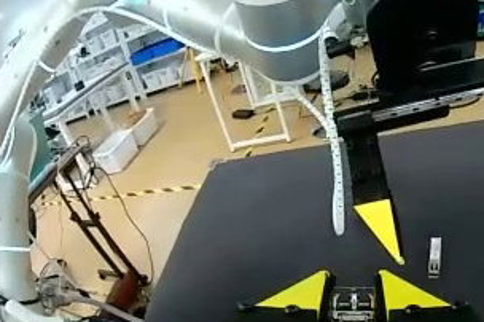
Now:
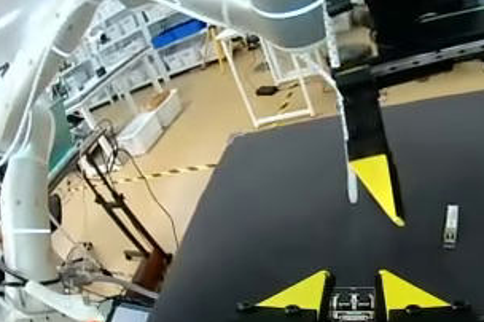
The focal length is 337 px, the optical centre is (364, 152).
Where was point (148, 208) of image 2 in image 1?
[123, 227]
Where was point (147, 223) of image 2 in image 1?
[122, 243]
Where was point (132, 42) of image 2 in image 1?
[111, 57]
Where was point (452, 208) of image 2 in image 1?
[436, 240]
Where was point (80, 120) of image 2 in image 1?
[56, 133]
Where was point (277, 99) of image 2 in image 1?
[253, 123]
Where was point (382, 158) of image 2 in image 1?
[386, 203]
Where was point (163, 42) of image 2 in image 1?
[141, 59]
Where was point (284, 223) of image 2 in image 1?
[269, 253]
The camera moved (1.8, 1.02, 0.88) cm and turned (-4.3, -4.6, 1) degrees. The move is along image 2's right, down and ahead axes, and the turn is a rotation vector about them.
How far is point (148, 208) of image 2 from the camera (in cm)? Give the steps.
Match in image 1: (123, 227)
Lens distortion: too large to triangulate
Depth ≈ 191.0 cm
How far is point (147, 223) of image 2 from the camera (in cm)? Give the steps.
Match in image 1: (122, 243)
Lens distortion: too large to triangulate
Depth ≈ 178.1 cm
